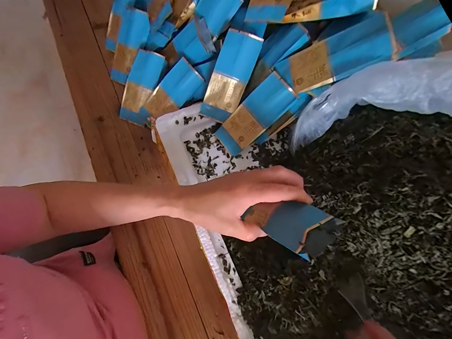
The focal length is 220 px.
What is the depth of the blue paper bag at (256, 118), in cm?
34.4
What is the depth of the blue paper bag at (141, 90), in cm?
39.4
